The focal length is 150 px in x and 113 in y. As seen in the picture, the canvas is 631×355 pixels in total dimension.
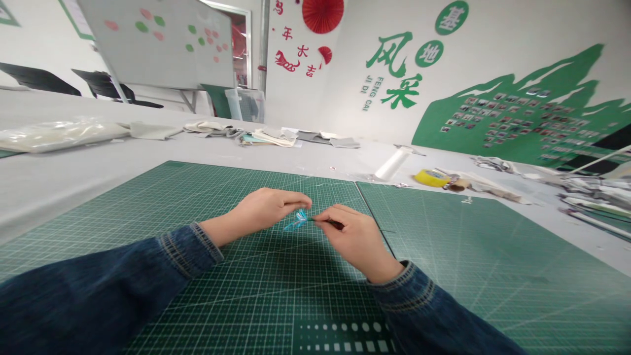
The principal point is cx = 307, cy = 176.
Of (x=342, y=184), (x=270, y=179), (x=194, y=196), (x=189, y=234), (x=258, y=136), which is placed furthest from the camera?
(x=258, y=136)

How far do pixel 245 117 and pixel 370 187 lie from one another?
2.564 metres

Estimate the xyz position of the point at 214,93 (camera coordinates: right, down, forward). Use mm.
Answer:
(-1151, -1364, 1898)

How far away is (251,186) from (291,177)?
13.5cm

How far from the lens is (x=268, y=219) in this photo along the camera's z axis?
223 millimetres

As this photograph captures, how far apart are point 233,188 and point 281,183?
0.135 metres

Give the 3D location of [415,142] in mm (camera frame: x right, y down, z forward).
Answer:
(2640, -1107, 3719)

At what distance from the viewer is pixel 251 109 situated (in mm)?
2362

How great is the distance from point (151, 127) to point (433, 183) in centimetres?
130.5

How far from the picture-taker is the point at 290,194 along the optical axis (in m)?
0.248

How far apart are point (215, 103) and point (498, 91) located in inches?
183.04

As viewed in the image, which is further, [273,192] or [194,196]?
[194,196]

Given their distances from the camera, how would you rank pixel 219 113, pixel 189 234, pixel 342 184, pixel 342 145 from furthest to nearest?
pixel 219 113, pixel 342 145, pixel 342 184, pixel 189 234

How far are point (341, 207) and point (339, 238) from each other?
0.060 meters

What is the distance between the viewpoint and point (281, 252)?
26.8 cm

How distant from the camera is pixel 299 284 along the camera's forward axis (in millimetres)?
229

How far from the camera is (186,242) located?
17.4cm

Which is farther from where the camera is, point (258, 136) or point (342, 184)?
point (258, 136)

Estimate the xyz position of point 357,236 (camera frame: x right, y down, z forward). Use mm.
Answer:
(67, 105, 203)

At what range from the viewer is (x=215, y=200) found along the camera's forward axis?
1.176 ft

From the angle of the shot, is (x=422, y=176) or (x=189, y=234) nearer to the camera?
(x=189, y=234)

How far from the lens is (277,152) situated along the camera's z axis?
0.683 meters

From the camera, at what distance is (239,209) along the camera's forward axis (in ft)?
0.749
